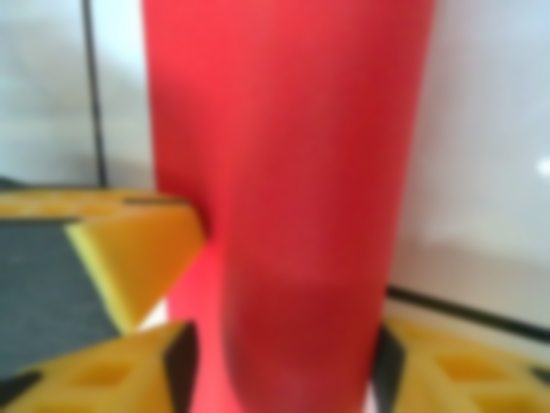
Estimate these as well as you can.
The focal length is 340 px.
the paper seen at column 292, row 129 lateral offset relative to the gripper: right by 2 mm
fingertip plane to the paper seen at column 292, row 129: 7 mm
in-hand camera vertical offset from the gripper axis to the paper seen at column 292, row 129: up by 55 mm
